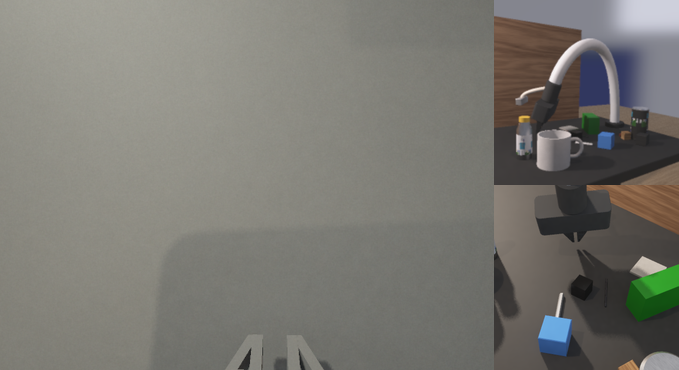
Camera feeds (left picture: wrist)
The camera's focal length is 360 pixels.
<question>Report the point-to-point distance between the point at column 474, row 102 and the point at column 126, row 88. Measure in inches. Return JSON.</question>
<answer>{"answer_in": 4.9}</answer>
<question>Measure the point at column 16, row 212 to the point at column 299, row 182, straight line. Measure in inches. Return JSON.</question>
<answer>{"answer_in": 3.8}</answer>
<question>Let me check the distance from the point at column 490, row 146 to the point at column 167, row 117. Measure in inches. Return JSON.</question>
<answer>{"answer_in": 4.6}</answer>
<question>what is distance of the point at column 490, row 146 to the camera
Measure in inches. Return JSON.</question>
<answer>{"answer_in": 5.0}</answer>
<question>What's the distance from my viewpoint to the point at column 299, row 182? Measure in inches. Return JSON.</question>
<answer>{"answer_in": 4.9}</answer>
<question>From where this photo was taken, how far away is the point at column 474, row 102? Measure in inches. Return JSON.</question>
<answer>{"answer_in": 4.9}</answer>
